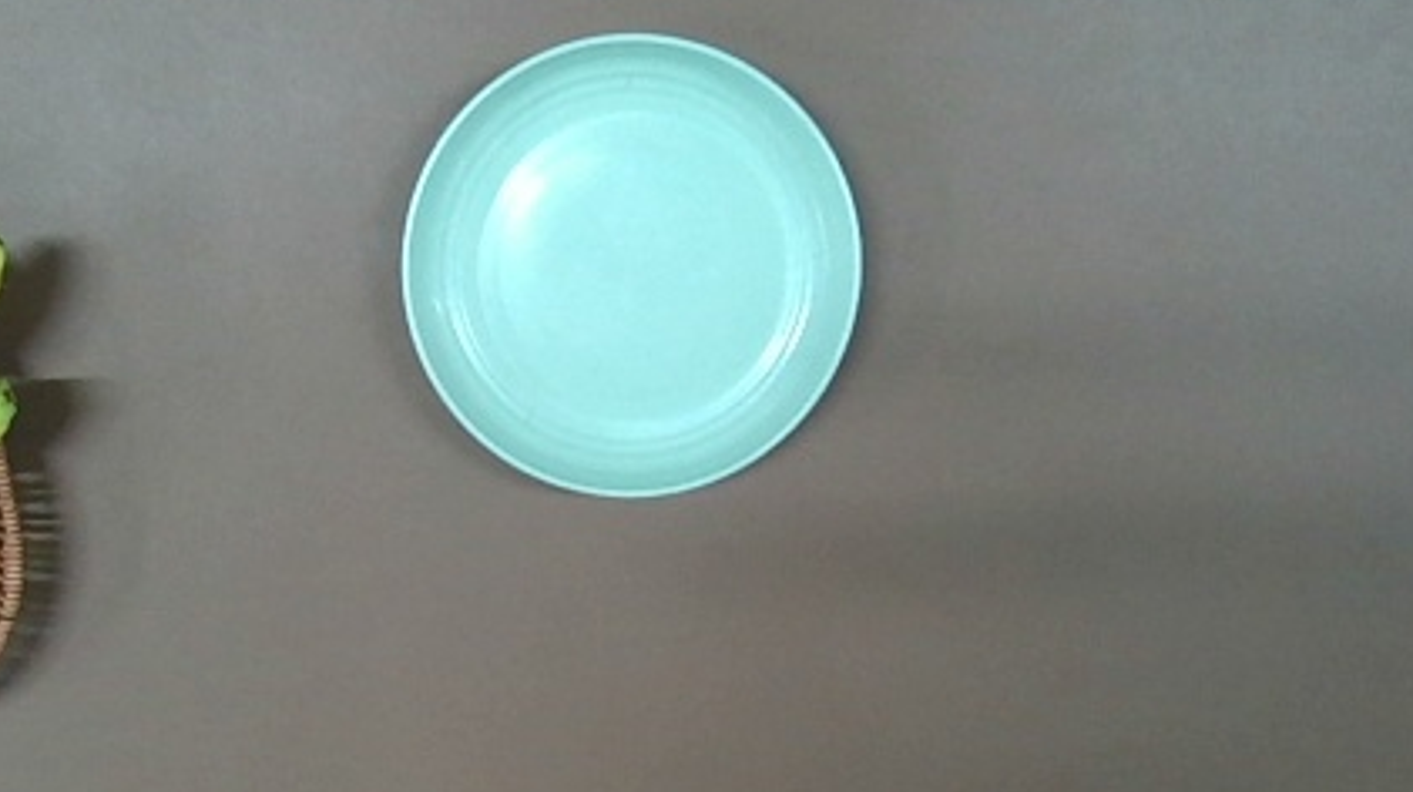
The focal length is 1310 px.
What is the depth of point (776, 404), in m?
0.582
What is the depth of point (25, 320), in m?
0.594
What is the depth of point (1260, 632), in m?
0.625
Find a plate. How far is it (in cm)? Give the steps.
Pixel: (632, 233)
Endpoints: (632, 35), (632, 495)
Apparent size = 495 − 35 = 460 px
Actual size ≈ 19.7 cm
Depth = focal length × actual size ÷ apparent size = 1310 × 19.7 ÷ 460 = 56.1 cm
